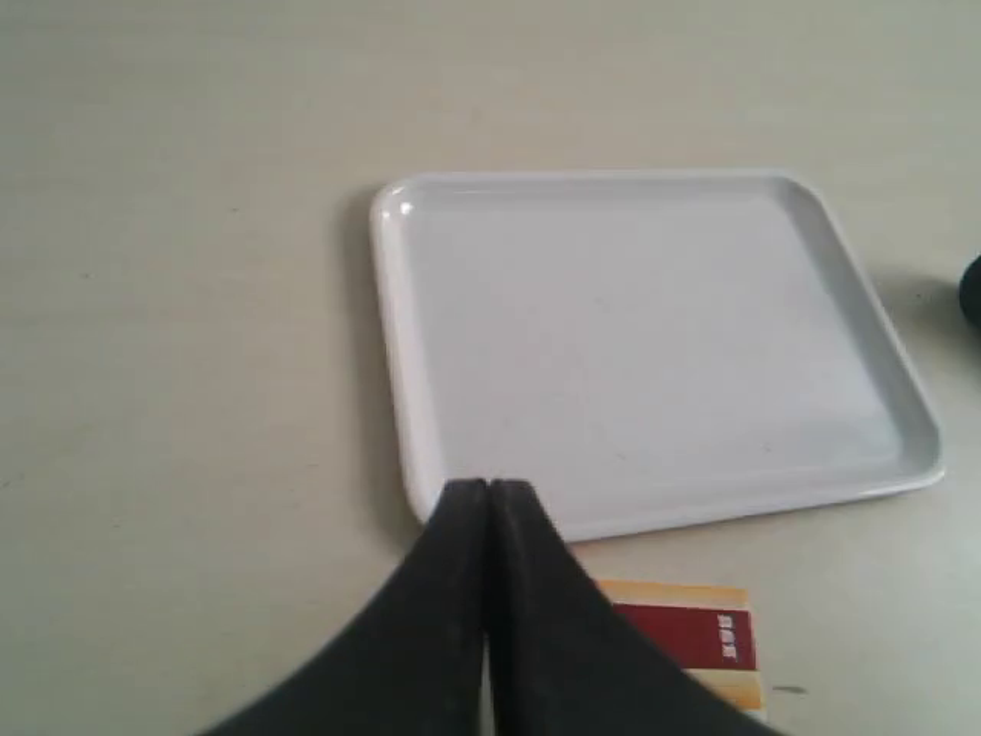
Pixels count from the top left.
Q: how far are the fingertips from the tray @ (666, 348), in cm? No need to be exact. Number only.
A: 26
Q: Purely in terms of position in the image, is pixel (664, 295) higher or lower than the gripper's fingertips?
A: higher
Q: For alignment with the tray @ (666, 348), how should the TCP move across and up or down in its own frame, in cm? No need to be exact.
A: right: 8 and down: 6
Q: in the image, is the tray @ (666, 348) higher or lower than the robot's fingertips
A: higher
